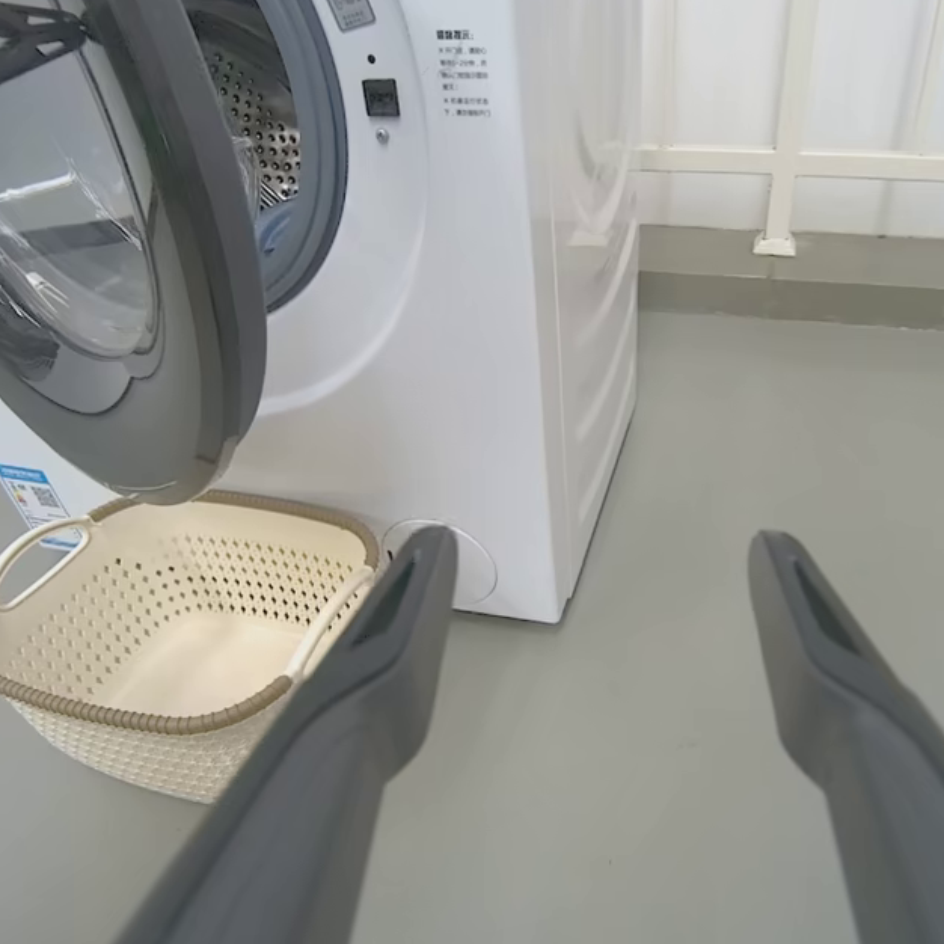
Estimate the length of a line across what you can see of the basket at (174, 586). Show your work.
True span ≈ 22.1 cm
Opposite edges: (55, 746), (244, 495)
Apparent span = √((244 - 55)² + (746 - 495)²) = 314 px
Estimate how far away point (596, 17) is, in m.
0.527
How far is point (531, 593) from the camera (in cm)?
61.9
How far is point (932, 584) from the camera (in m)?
0.693
